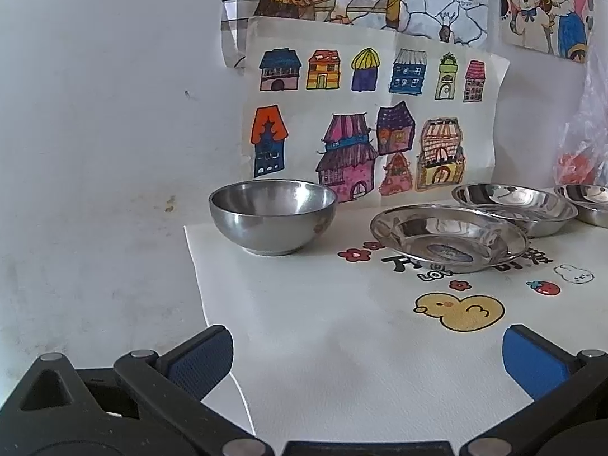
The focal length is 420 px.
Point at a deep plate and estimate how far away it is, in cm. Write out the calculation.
Pixel: (461, 240)
Opposite edges: (372, 219), (520, 254)
Span in the image = √((520 - 372)² + (254 - 219)²) = 152 px
Physical span ≈ 15.6 cm
Distance = focal length × physical span / span in the image = 420 × 15.6 / 152 = 43.1 cm
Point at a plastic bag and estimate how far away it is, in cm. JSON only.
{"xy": [588, 141], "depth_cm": 58.8}
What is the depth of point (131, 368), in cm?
7.9
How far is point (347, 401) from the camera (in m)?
0.214
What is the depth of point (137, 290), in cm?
43.3
